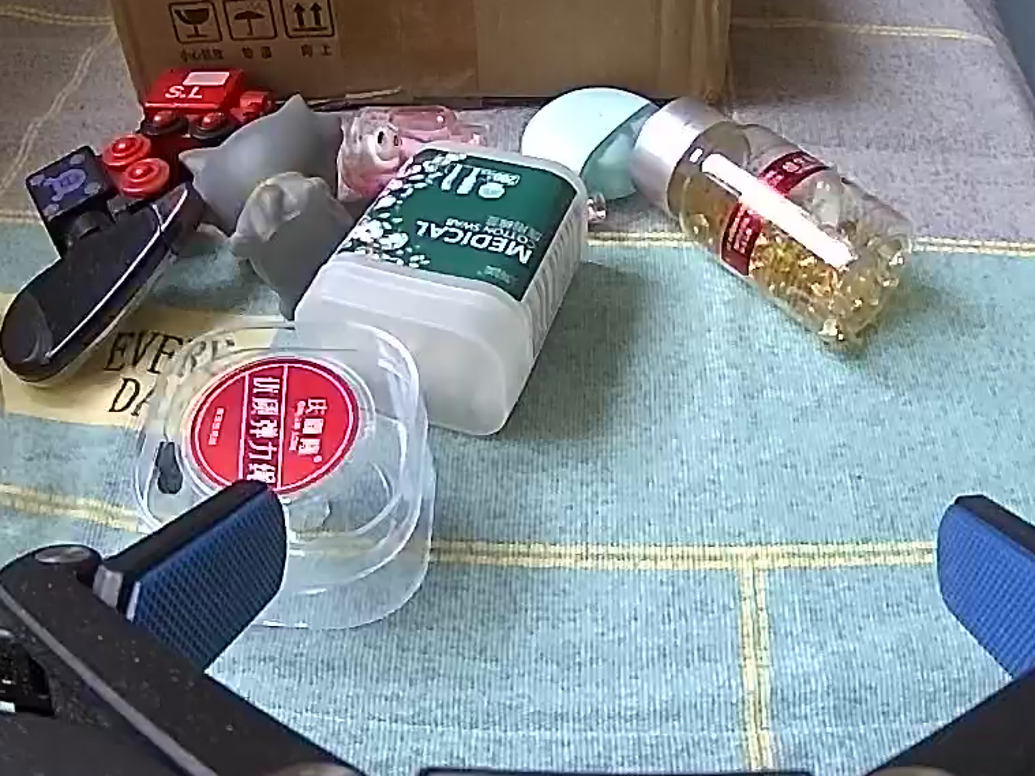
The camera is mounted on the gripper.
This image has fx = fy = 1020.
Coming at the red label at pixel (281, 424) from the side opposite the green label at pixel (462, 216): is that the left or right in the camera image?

left

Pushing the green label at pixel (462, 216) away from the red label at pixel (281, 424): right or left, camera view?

right

